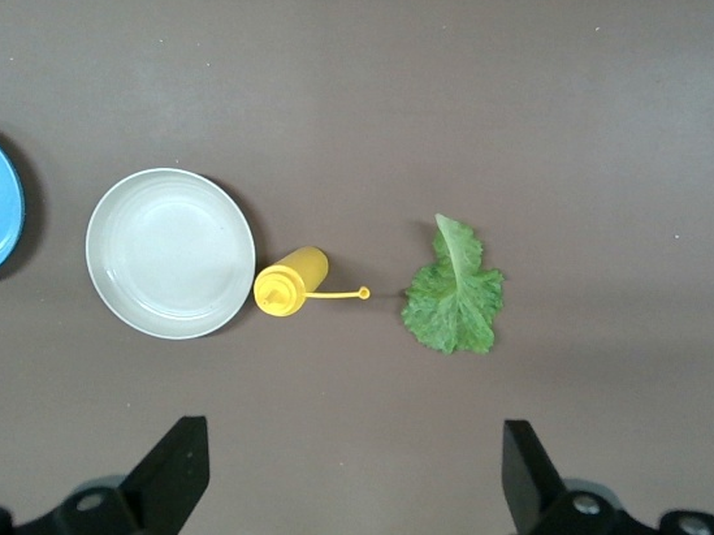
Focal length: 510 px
Putting the yellow squeeze bottle @ (290,281) into the spot the lettuce leaf @ (455,297) currently occupies means moving it which way in the image, left or right?

right

The gripper is over the lettuce leaf @ (455,297) and must go to the yellow squeeze bottle @ (290,281). Which way across the image should it move, left or right?

left

